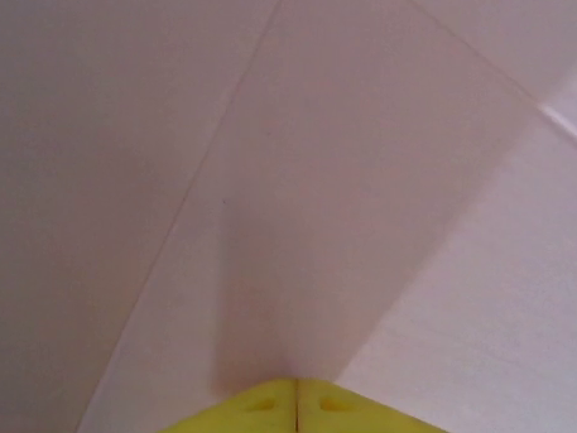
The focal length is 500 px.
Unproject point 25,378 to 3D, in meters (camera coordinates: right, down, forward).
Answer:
(-0.042, 0.026, 0.079)

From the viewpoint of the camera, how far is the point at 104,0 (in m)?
0.08

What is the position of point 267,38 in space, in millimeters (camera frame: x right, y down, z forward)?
(-4, -31, 87)

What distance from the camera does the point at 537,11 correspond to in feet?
0.35

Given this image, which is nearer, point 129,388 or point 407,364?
point 129,388

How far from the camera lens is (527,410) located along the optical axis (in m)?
0.12

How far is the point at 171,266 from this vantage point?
0.09 meters

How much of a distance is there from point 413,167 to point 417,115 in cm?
1.0

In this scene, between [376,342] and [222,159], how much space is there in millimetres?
49

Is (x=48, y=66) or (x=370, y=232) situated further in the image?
(x=370, y=232)

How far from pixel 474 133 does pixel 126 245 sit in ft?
0.24

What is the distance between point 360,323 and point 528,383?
51 millimetres

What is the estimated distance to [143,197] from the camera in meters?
0.08

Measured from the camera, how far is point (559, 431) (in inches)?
4.93

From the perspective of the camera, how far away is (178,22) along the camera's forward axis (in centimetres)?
8.1

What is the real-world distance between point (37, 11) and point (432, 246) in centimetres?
8.3

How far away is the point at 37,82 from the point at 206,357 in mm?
53

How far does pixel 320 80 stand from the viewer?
0.09 metres

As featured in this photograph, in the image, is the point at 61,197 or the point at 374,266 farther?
the point at 374,266

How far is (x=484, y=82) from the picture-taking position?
104 mm

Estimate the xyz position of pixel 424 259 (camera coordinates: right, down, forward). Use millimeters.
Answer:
(29, 9, 104)
